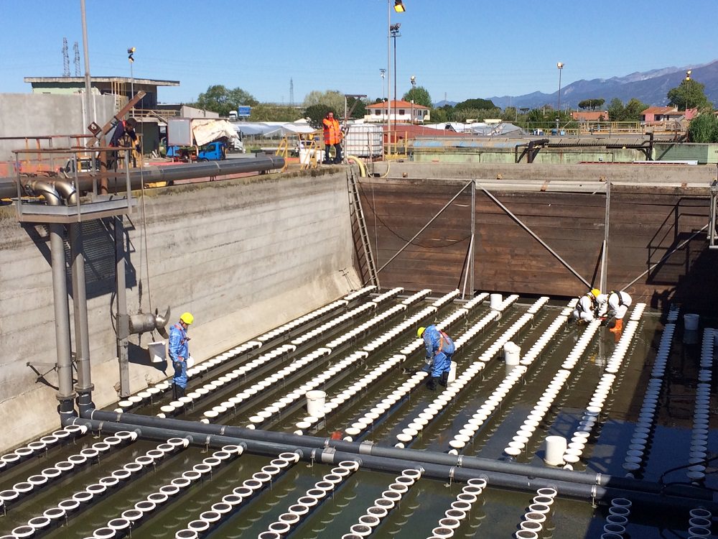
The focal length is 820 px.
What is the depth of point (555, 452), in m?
9.92
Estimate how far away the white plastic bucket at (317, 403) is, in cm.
1162.5
